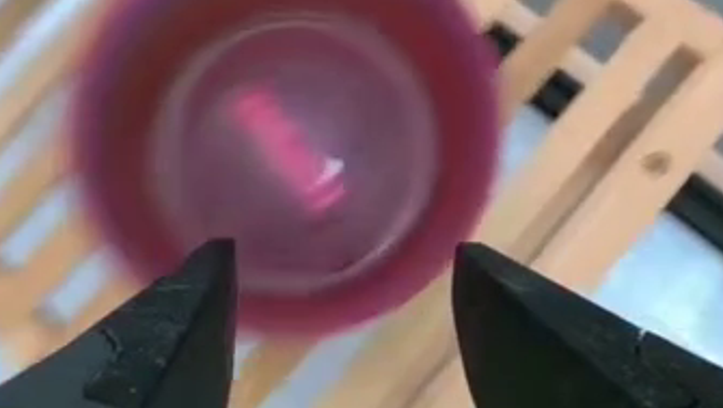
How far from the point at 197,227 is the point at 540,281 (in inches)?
4.56

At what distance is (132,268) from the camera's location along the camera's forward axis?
0.171 meters

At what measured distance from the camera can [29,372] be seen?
64 millimetres

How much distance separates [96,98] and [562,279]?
0.147 meters

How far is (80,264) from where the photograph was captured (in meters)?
0.228

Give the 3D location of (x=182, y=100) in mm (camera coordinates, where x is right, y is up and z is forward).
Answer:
(-50, 28, 188)

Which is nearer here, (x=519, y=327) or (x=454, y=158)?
(x=519, y=327)

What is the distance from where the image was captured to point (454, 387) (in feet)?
0.708

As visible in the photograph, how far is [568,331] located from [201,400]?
4.2 centimetres

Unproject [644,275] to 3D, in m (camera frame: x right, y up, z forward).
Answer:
(0.139, -0.035, 0.371)

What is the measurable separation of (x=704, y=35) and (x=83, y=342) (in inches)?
8.90

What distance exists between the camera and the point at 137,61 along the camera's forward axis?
0.582ft

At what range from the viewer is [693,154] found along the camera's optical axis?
0.759 feet

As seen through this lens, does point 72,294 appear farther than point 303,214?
Yes

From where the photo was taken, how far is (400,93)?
18.7 centimetres

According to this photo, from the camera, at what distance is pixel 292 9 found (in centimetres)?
18.6

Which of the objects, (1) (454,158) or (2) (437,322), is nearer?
(1) (454,158)

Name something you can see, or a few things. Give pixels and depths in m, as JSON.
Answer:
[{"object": "magenta bowl", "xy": [285, 128], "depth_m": 0.192}]
